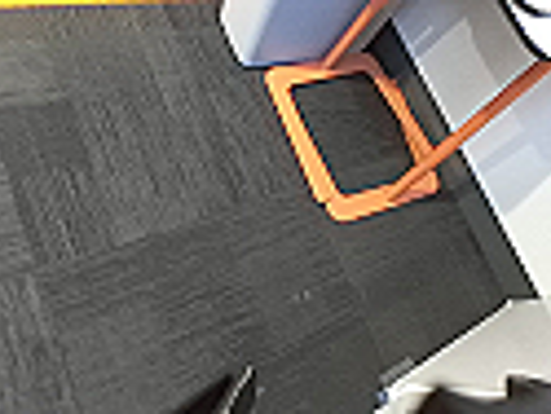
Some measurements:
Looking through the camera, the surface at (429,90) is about 1126 mm away.
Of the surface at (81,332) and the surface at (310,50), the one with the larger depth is the surface at (310,50).
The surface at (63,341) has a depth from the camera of 728 mm.
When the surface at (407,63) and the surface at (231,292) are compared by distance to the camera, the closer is the surface at (231,292).
